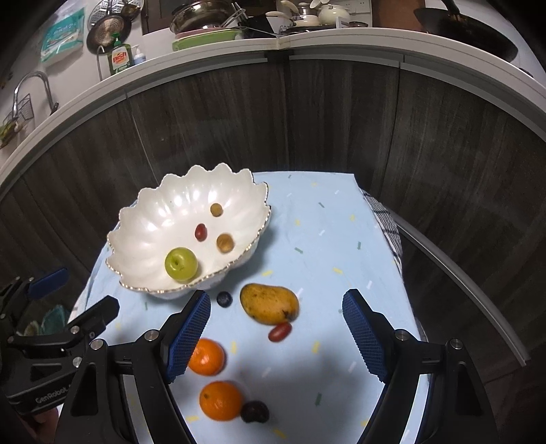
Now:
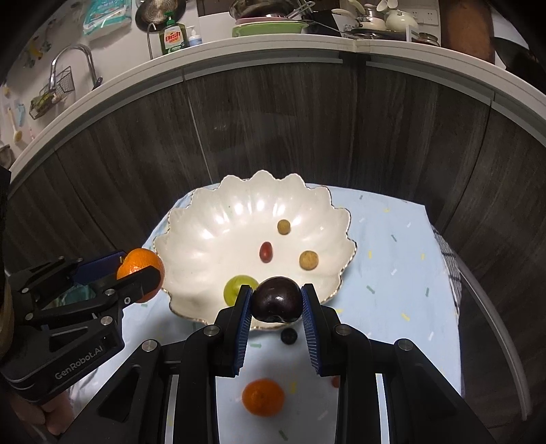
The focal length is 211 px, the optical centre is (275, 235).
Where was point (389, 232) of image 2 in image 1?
[316, 201]
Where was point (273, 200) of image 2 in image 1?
[207, 189]
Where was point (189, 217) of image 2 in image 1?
[136, 215]
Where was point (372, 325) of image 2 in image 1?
[302, 282]
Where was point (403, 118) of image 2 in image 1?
[325, 100]
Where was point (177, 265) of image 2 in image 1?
[128, 255]
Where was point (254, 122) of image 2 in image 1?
[190, 127]
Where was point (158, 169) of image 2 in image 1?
[111, 181]
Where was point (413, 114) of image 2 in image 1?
[332, 95]
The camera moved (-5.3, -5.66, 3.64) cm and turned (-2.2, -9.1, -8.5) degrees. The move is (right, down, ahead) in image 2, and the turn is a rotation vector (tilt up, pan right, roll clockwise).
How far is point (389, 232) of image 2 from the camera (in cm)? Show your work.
In image 1: (316, 201)
Lens distortion: too large to triangulate
Depth ~ 33.3 cm
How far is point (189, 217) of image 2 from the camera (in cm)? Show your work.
In image 1: (136, 215)
Lens distortion: too large to triangulate
Depth ~ 33.5 cm
